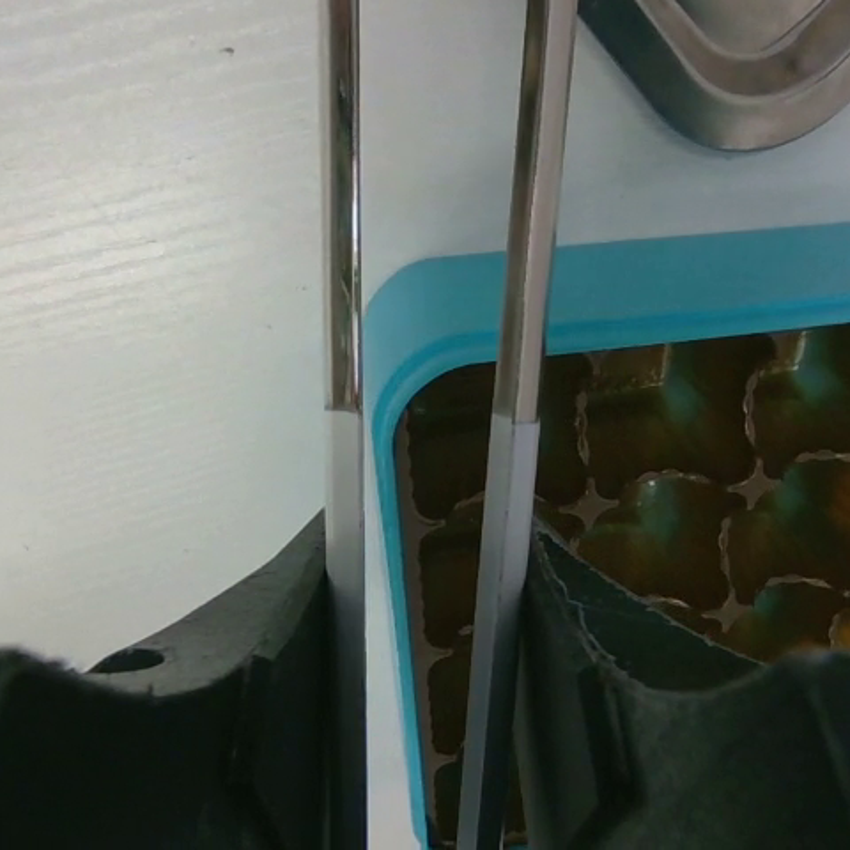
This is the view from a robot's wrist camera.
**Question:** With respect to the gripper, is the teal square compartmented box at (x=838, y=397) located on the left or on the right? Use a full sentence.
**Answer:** To center on the teal square compartmented box, the arm must translate right.

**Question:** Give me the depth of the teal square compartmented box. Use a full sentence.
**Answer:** The teal square compartmented box lies at roughly 7.9 in from the camera.

